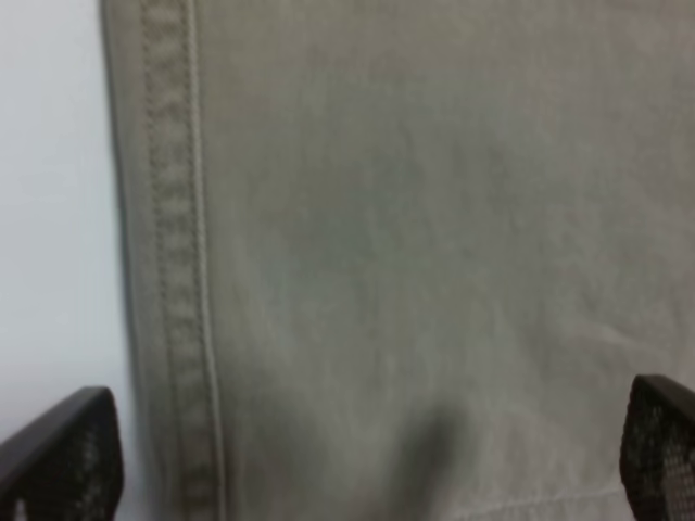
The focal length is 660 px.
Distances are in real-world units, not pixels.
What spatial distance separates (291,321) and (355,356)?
18 mm

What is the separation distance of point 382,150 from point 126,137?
2.00 inches

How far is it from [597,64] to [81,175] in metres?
0.112

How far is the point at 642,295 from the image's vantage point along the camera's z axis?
0.173m

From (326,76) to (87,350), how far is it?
70mm

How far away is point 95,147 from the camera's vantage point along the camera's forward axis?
119 millimetres

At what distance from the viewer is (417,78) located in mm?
138

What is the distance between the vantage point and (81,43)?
11.4cm

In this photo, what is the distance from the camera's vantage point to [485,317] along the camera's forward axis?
159 mm

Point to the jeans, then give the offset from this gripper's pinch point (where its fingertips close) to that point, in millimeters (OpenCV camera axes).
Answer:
[413,239], offset (12, -35, 27)

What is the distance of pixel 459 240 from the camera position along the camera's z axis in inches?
5.95

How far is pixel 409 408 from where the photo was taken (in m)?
0.156

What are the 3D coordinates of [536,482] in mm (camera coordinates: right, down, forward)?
(50, 59, 178)

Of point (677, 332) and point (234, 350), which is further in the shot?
point (677, 332)

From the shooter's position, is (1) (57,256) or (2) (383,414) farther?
(2) (383,414)

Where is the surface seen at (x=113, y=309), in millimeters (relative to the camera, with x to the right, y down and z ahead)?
(-46, 9, 128)

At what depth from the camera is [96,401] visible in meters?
0.116
